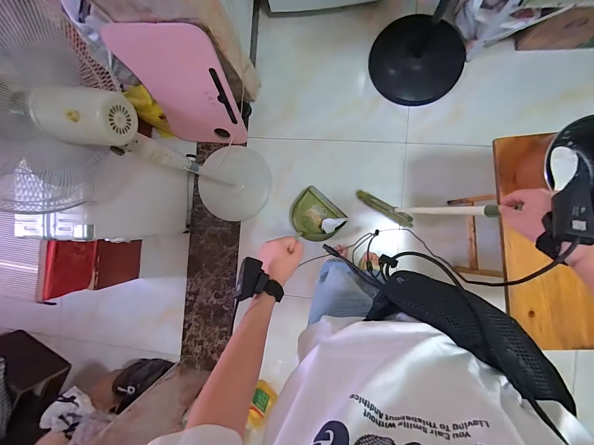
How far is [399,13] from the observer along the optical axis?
135.0 cm

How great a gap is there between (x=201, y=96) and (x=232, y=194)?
0.454m

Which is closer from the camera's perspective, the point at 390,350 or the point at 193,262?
the point at 390,350

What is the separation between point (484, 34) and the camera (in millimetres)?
1142

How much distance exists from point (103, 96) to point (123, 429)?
46.99 inches

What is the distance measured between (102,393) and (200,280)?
68.4cm

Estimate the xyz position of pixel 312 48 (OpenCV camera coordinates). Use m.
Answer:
(0.081, -0.925, 1.418)

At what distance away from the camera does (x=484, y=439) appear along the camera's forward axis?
0.192m

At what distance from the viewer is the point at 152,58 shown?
97.1 centimetres

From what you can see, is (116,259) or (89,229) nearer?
(89,229)

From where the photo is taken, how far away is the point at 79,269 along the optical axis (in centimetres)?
116.1

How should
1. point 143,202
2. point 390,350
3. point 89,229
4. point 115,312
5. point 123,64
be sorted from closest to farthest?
point 390,350 < point 89,229 < point 123,64 < point 143,202 < point 115,312

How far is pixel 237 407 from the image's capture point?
32.3 centimetres

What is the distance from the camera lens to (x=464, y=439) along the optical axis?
19.7cm

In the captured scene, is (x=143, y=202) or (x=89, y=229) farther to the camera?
(x=143, y=202)

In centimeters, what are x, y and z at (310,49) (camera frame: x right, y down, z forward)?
(7.2, -91.8, 141.7)

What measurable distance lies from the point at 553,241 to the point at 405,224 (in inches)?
35.99

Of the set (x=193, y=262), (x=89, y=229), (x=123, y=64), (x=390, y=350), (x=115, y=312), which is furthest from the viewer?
(x=115, y=312)

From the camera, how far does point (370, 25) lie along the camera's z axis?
1369 mm

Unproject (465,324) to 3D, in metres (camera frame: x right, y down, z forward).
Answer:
(0.198, 0.120, 0.313)

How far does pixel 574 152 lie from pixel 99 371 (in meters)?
2.116

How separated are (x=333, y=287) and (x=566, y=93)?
1536 millimetres

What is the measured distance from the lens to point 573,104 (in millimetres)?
1267
